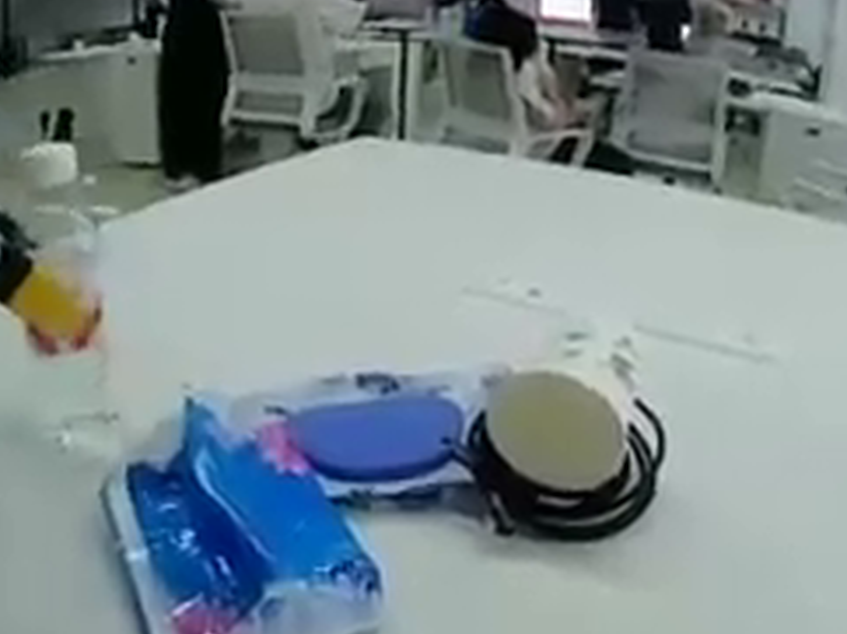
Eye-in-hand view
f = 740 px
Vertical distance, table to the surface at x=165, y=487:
1.0 inches
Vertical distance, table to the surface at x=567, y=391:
3.0 inches
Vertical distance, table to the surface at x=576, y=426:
2.4 inches
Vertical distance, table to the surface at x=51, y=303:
4.0 inches
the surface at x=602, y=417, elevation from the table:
2.7 inches
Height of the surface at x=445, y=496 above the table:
0.0 inches
